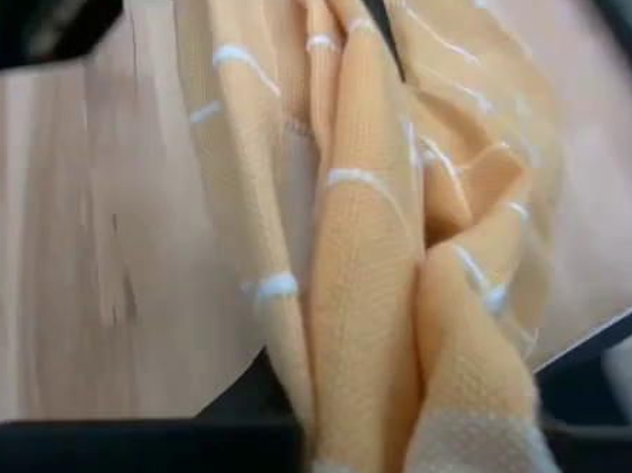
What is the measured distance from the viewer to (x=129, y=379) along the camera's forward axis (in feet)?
0.681

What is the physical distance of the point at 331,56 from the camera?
0.095 m

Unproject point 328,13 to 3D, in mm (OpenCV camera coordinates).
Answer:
(3, -47, 99)

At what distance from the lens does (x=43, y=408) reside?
194 millimetres

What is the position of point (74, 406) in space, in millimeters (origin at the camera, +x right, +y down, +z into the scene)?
(-106, 75, 198)

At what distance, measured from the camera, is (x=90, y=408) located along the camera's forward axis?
199 mm

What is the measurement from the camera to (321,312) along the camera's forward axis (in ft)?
0.237

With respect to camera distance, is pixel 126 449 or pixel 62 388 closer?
pixel 126 449

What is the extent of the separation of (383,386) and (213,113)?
2.23 inches

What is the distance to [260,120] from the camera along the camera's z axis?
3.42 inches

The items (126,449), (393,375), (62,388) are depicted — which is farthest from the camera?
(62,388)

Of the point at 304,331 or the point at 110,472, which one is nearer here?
the point at 110,472

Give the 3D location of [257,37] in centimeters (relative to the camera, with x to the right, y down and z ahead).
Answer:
(-1.2, -4.0, 9.3)

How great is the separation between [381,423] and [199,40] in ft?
0.248

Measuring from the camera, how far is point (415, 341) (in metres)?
0.076

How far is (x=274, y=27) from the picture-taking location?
0.314 feet

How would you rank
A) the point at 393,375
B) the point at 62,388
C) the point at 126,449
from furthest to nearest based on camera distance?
the point at 62,388 > the point at 393,375 > the point at 126,449

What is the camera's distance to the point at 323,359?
0.069 meters

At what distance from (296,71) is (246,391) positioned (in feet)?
0.212

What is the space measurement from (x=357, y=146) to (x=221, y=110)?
26mm

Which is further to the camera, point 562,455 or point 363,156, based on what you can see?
point 363,156

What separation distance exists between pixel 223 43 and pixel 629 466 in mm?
86

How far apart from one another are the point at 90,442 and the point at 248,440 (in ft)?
0.039
